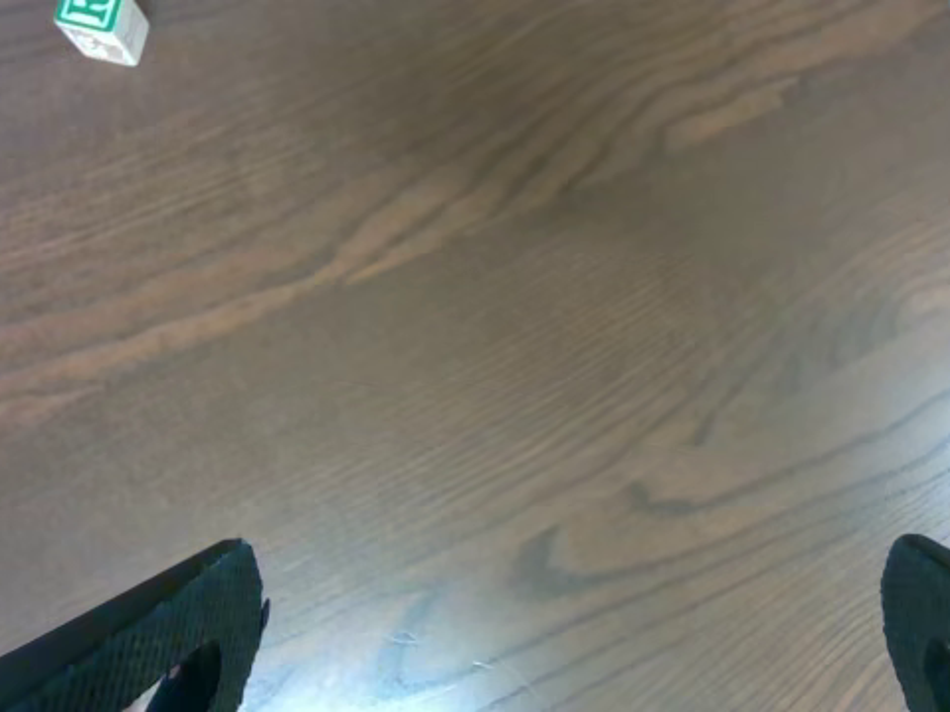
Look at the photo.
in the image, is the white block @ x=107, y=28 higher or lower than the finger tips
Higher
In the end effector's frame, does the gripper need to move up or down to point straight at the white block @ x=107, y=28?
Up
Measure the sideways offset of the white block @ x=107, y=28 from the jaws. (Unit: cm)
Left 25.0 cm
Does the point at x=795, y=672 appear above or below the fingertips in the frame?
Below
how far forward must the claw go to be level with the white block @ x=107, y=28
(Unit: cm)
31.5 cm
